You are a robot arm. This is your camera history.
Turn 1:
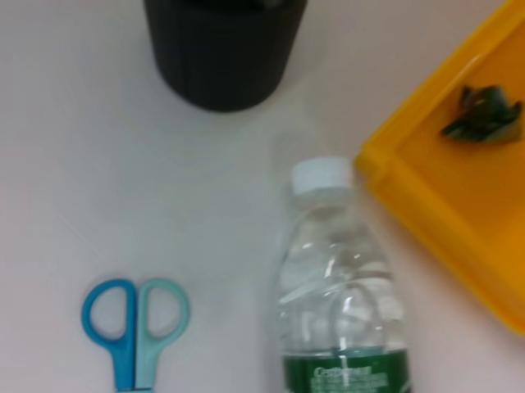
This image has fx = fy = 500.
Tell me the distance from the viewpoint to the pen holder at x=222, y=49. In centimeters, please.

22.1

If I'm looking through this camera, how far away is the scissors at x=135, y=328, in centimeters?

25.7

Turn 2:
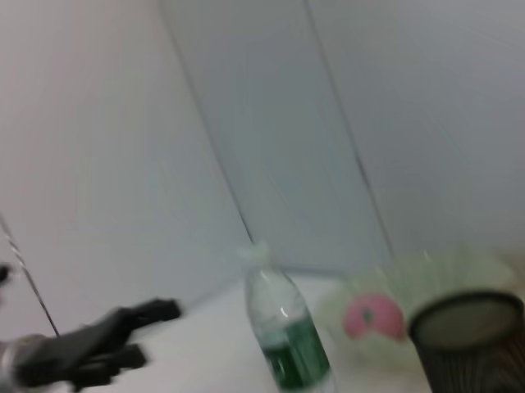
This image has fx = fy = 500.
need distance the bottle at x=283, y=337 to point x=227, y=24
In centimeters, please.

52.6

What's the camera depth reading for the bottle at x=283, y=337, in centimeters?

47.4

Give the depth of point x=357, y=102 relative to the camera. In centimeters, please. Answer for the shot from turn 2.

63.7

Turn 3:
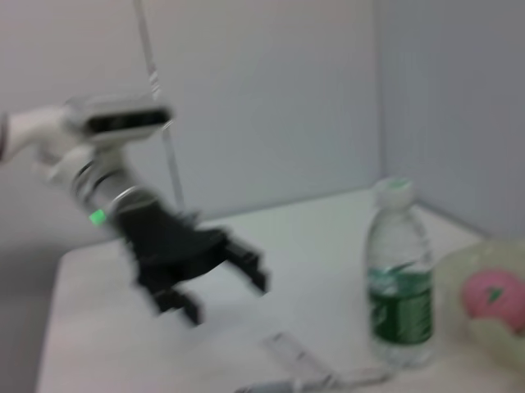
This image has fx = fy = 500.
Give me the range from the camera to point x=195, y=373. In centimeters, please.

49.3

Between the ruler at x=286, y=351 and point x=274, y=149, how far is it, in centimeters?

46.0

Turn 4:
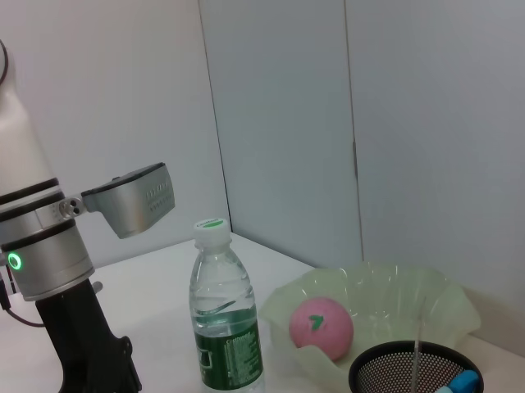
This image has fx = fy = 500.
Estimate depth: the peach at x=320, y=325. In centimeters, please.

49.9

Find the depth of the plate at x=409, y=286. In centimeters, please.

57.4

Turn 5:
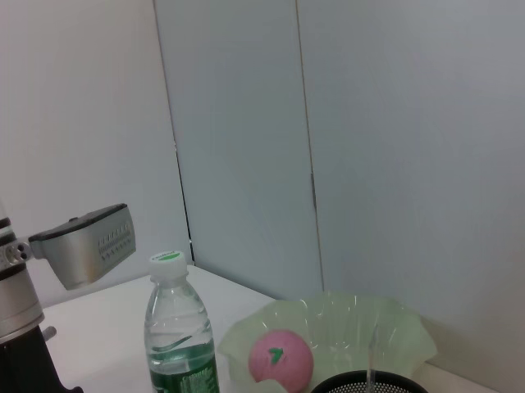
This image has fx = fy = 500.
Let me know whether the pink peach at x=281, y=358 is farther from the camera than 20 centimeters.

Yep

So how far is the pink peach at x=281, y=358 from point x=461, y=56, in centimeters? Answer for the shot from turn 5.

33.0

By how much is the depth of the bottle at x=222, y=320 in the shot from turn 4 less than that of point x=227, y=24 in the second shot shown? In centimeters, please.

36.3

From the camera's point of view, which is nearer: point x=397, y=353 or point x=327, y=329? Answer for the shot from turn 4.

point x=397, y=353

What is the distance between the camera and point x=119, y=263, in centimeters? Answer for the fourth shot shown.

88.2

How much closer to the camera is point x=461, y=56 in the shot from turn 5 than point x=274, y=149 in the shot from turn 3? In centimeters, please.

46.2

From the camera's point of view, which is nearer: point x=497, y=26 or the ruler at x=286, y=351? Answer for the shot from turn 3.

ruler at x=286, y=351

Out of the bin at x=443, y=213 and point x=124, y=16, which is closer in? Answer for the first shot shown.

bin at x=443, y=213

